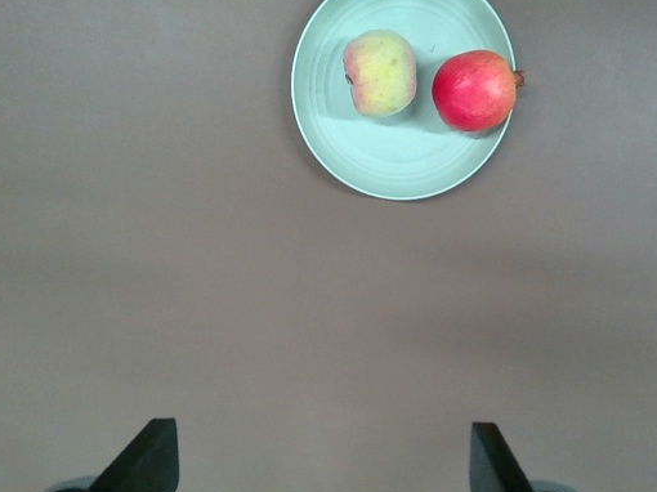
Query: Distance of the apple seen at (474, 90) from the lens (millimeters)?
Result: 453 millimeters.
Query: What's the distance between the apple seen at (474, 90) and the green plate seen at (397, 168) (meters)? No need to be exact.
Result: 0.12 meters.
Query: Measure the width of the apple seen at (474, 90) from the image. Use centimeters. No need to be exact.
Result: 8 centimeters.
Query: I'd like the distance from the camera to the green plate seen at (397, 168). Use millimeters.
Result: 536 millimeters.
